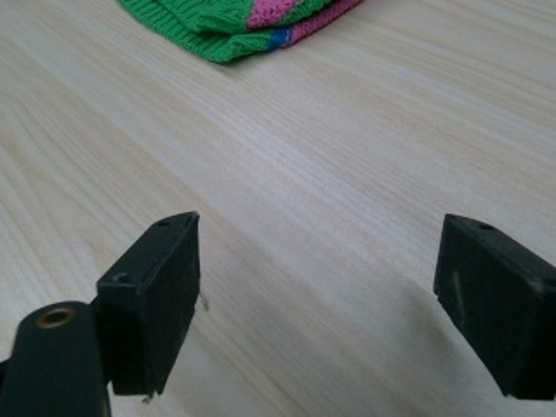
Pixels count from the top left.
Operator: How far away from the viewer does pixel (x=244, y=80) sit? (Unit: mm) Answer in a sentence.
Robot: The depth is 168 mm.
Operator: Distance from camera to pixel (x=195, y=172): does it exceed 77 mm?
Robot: Yes
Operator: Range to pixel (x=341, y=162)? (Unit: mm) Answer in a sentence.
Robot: I'd say 140 mm.
